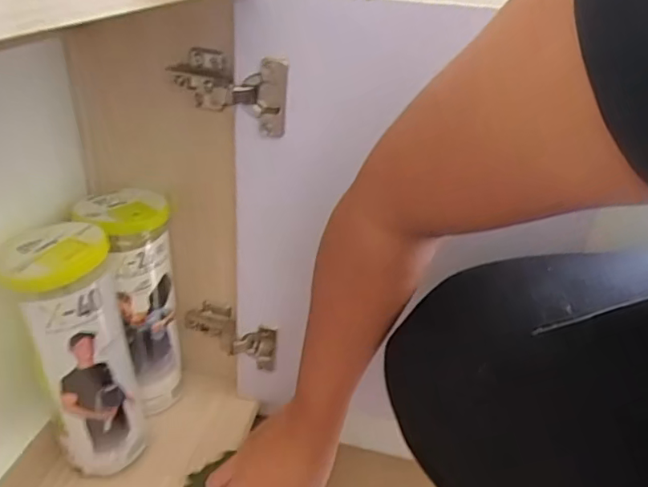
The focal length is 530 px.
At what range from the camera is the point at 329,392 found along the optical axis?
40.7 cm

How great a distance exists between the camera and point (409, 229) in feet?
1.042

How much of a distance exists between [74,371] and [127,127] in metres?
0.212

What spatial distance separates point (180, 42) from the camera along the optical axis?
0.424m

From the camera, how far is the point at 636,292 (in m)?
0.343

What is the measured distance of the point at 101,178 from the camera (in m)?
0.493

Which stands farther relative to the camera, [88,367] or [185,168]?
[185,168]

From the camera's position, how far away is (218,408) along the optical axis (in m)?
0.579

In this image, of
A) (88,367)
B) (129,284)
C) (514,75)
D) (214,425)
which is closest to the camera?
(514,75)

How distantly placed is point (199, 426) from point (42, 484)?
0.150m

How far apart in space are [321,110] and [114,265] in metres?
0.225

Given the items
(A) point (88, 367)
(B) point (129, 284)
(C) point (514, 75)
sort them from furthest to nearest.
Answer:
(B) point (129, 284), (A) point (88, 367), (C) point (514, 75)

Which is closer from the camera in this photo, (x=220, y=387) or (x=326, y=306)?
(x=326, y=306)

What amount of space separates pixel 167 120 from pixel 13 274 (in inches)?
7.00

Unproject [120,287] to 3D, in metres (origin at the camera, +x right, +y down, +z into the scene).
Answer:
(-0.183, 0.040, 0.473)

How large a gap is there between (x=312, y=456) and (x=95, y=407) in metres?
0.190

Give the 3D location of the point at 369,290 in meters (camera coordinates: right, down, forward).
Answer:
(0.031, 0.032, 0.362)

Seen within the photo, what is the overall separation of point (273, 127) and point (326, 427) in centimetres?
24.1

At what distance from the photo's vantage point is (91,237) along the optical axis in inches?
16.48

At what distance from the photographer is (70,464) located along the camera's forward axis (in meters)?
0.492

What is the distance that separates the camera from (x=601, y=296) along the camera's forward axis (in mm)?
354

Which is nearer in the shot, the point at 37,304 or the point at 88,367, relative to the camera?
the point at 37,304

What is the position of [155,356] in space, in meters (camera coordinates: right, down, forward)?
(-0.169, 0.114, 0.530)
